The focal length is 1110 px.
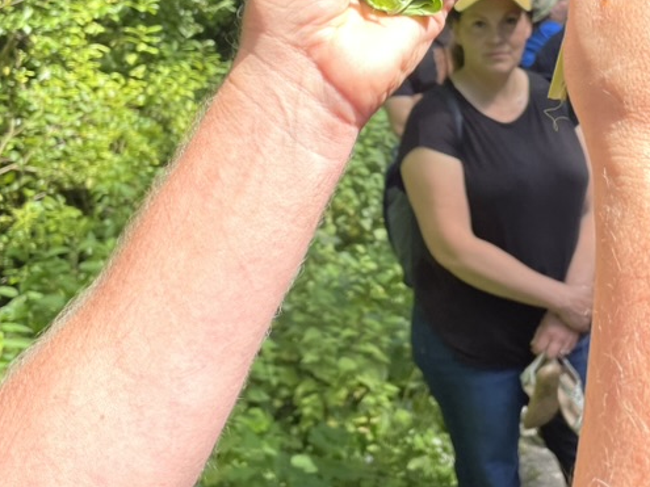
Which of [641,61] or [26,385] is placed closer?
[641,61]

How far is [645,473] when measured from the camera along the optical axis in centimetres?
91

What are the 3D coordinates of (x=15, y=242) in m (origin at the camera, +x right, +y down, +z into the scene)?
(-1.42, -0.01, 5.13)

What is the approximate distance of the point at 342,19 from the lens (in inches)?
56.9

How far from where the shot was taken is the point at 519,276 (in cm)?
321

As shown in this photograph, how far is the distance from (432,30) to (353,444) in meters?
3.12

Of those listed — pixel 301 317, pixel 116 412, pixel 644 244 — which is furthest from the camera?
pixel 301 317

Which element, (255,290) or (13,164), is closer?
(255,290)

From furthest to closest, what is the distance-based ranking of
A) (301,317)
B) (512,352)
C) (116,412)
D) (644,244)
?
(301,317) > (512,352) > (116,412) > (644,244)

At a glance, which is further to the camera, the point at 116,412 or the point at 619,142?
the point at 116,412

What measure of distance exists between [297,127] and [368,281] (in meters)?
4.05

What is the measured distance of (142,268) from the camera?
127cm

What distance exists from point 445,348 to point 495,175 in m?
0.56

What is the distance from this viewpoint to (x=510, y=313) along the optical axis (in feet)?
11.0

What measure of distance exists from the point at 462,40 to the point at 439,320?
2.83ft

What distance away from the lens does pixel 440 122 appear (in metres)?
3.28

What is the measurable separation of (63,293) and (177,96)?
69.7 inches

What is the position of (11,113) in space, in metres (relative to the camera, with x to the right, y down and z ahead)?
(-1.50, -0.62, 5.32)

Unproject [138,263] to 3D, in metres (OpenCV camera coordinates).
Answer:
(-0.21, 0.02, 1.28)

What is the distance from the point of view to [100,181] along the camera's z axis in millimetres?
5236

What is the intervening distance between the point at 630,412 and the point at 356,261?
4.57 meters

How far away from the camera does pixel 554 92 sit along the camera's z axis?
1.81 m

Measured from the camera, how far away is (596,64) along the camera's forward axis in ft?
3.58
